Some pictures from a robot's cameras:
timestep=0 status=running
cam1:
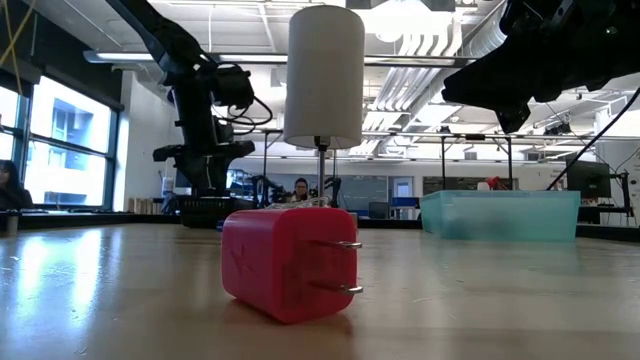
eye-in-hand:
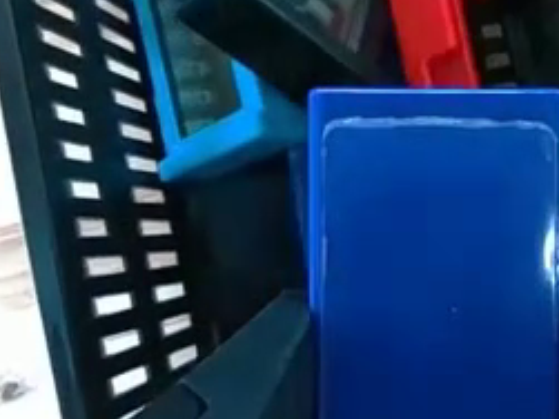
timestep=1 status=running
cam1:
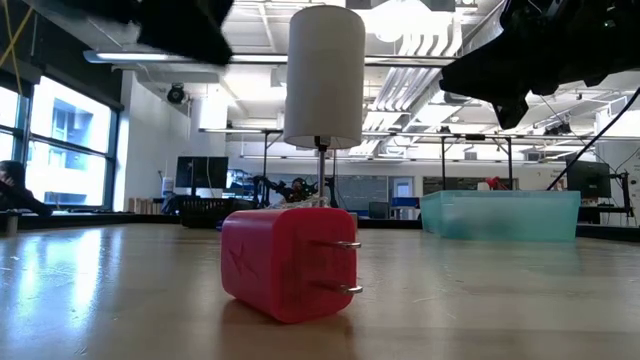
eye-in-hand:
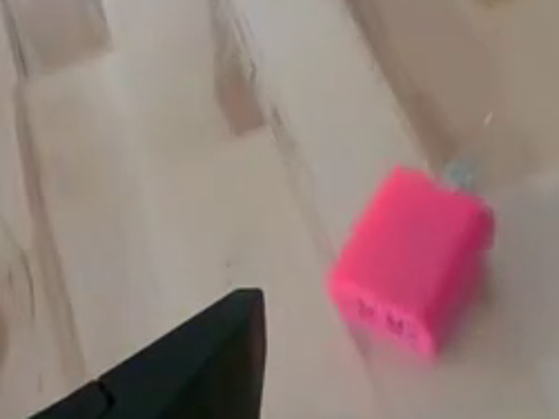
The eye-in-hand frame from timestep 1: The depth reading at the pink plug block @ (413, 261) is 0.184 metres.
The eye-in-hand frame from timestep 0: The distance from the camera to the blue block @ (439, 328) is 0.087 metres.
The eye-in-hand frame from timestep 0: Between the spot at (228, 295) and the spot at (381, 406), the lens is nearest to the spot at (381, 406).
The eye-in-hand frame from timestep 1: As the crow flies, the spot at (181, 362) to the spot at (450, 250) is 0.116 metres.
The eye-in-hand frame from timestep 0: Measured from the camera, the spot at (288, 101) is 0.135 metres away.
